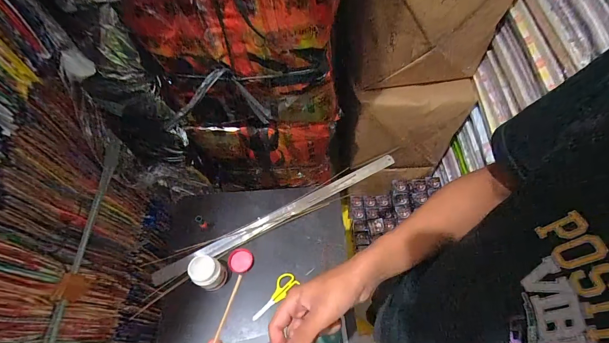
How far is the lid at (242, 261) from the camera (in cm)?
67.1
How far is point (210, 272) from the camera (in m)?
0.587
